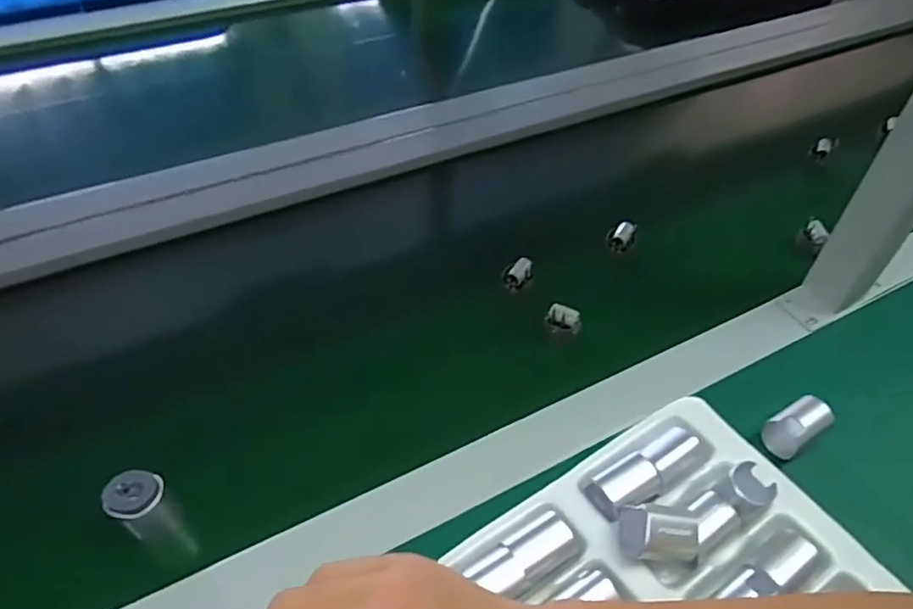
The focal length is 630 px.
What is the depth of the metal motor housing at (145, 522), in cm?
37.6
